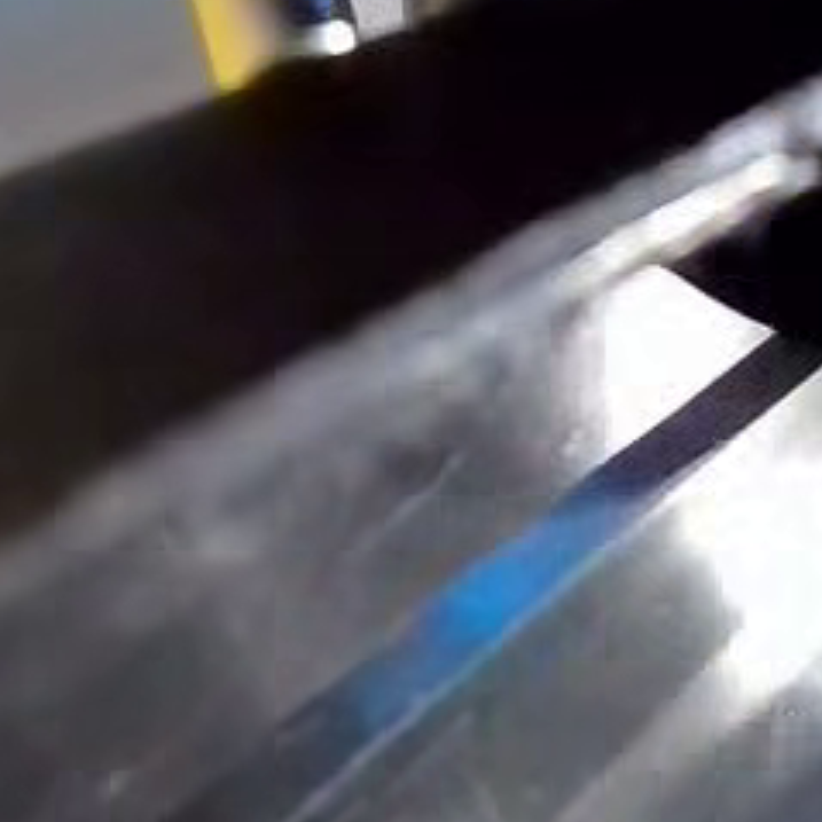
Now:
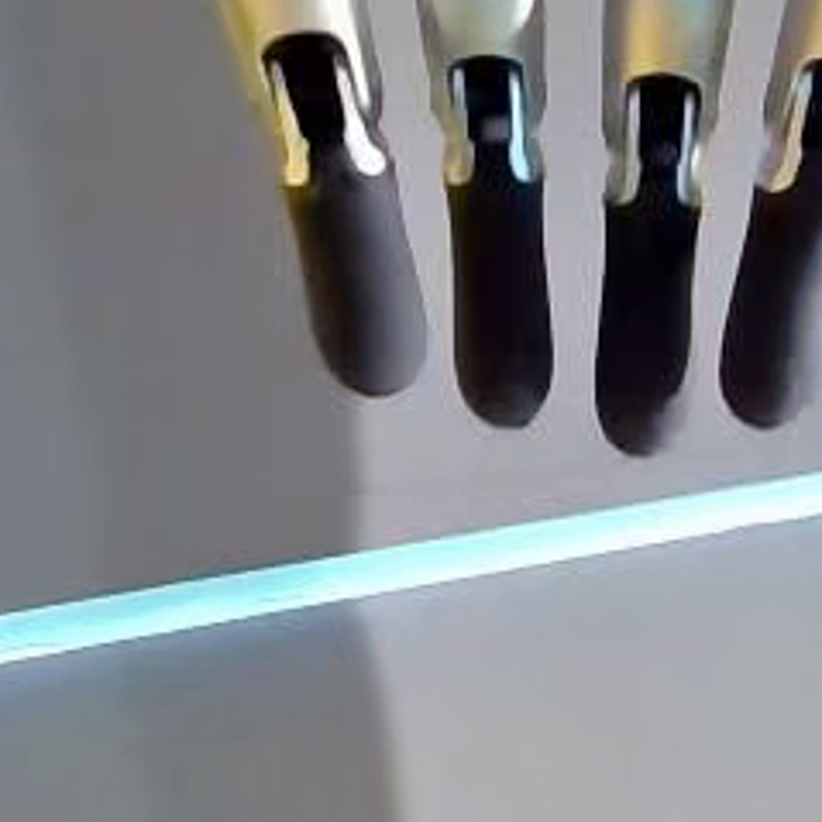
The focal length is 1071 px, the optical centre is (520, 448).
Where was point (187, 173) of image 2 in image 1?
out of view
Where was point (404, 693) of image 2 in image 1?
hidden
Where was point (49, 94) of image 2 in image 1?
out of view
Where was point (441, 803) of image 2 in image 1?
hidden
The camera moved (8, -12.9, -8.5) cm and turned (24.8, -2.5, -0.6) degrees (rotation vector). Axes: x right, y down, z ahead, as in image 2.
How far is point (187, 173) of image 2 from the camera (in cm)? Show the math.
Match in image 1: out of view, so can't triangulate
Depth by eye ≈ 70.4 cm
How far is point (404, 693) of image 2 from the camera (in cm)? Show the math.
Match in image 1: hidden, so can't triangulate
Depth by eye ≈ 80.9 cm
